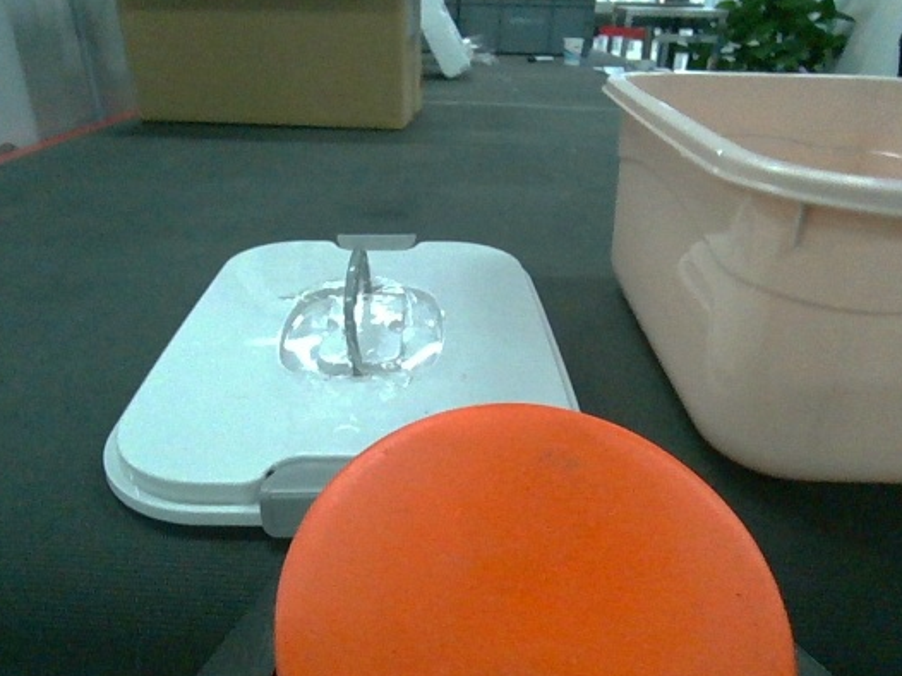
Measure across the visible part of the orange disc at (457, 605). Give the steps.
Physical size ≈ 4.8 cm
Opposite edges: (276, 605), (784, 605)
Size in the image = 784 − 276 = 508 px
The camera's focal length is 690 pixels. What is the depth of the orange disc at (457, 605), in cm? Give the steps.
Distance = focal length × physical size ÷ size in the image = 690 × 4.8 ÷ 508 = 6.5 cm
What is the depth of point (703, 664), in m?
0.061
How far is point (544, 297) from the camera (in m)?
0.526
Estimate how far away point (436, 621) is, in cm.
6.2
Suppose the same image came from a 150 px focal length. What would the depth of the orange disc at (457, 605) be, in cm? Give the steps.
Distance = focal length × physical size ÷ size in the image = 150 × 4.8 ÷ 508 = 1.4 cm
